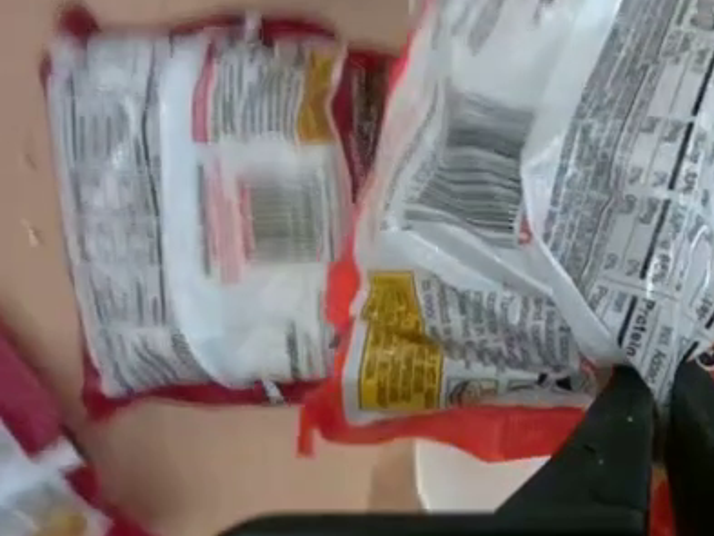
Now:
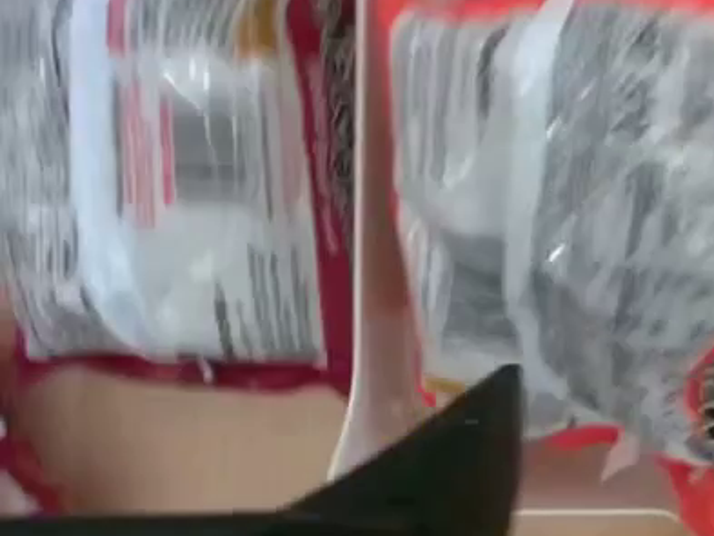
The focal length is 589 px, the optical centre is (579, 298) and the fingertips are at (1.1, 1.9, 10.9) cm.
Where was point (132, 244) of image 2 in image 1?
[219, 296]
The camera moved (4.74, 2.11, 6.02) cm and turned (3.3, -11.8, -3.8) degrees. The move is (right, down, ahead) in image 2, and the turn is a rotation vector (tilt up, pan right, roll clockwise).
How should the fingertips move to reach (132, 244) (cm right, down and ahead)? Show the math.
Same point in image 1: (219, 296)
Lens distortion: small
With the camera's turn undone = (219, 296) rotated by (-3.3, 11.8, 3.8) degrees = (368, 311)
Disparity in x = 368 - 132 = 236 px
Pixels from centre = 368 - 579 = -211 px
Depth = (focal length * move right - pixels from centre * move ahead) / disparity = (589 * 4.74 - (-211) * 6.02) / 236 = (2791.86 - (-1270.22)) / 236 = 4062.08 / 236 = 17.2 cm
Right of the camera = (x - centre x) * depth / focal length = (132 - 579) * 17.2 / 589 = -13.1 cm
Down from the camera = (y - centre y) * depth / focal length = (244 - 298) * 17.2 / 589 = -1.6 cm
Offset = (right, down, depth) - fingertips = (-13.1, -1.6, 17.2) - (1.1, 1.9, 10.9) = (-14.2, -3.5, 6.3) cm
Would the fingertips close on that exact spot? no
